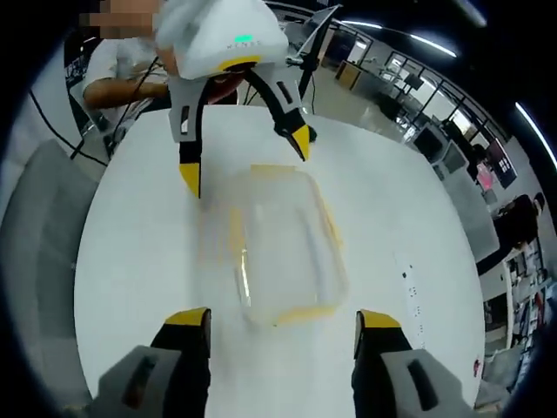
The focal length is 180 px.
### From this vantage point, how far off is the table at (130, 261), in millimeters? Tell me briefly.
The table at (130, 261) is at a depth of 190 mm.

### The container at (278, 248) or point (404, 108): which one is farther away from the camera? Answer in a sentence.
Comparing how far the container at (278, 248) and point (404, 108) are from the camera, the farther is point (404, 108).

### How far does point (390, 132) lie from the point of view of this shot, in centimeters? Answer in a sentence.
The estimated depth of point (390, 132) from the camera is 242.9 cm.

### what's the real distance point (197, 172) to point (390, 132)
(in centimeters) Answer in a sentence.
Point (390, 132) lies at a distance from point (197, 172) of about 332.6 cm.

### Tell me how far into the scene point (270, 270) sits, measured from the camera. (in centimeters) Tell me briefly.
The distance from the camera to point (270, 270) is 23.6 cm.

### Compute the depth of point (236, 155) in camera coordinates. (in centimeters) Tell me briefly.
Point (236, 155) has a depth from the camera of 32.3 cm.

